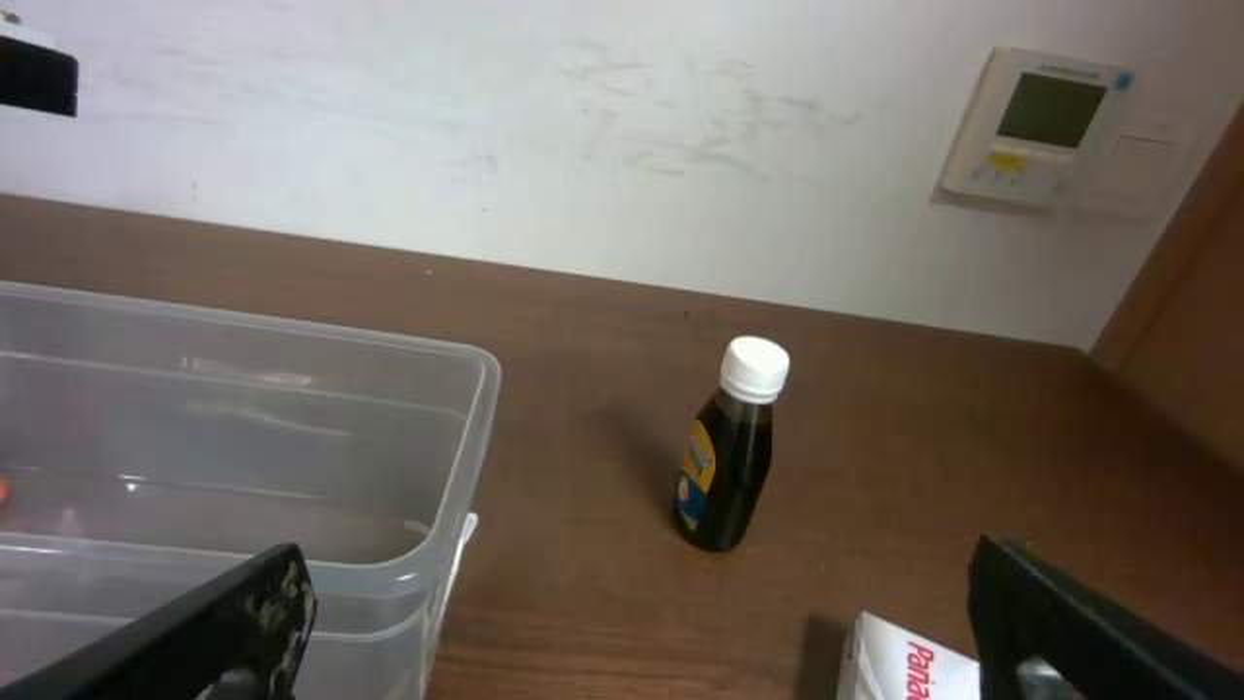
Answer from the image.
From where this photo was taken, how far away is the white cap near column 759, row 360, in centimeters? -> 29.4cm
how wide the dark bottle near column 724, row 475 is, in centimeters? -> 3.9cm
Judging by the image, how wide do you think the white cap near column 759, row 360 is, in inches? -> 1.2in
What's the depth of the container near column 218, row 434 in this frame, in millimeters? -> 296mm
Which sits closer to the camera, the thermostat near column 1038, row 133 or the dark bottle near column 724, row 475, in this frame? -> the dark bottle
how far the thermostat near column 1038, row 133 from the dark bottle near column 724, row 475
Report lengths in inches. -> 20.3in
